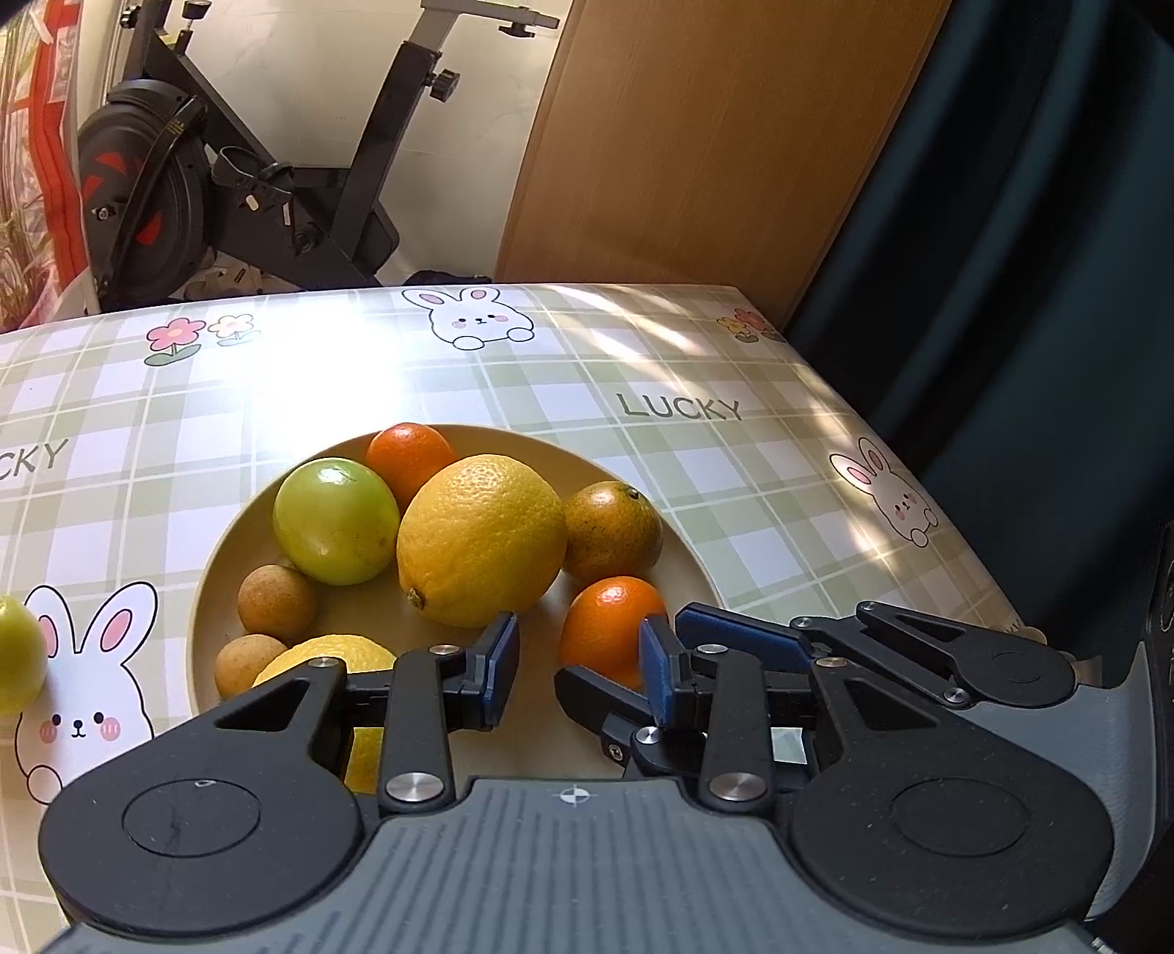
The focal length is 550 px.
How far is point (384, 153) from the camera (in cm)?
69.0
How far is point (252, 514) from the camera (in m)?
0.17
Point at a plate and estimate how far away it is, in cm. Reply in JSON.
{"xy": [536, 740], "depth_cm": 17.4}
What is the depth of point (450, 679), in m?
0.10
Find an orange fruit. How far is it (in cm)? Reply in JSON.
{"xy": [405, 455], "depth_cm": 19.7}
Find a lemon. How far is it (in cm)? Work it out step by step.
Location: (483, 531)
Opposite edges: (398, 540), (566, 540)
Apparent span = 566 - 398 = 168 px
Actual span ≈ 5.5 cm
Depth = focal length × actual span / apparent span = 550 × 5.5 / 168 = 18.0 cm
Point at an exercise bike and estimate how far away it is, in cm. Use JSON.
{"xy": [177, 180], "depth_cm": 66.1}
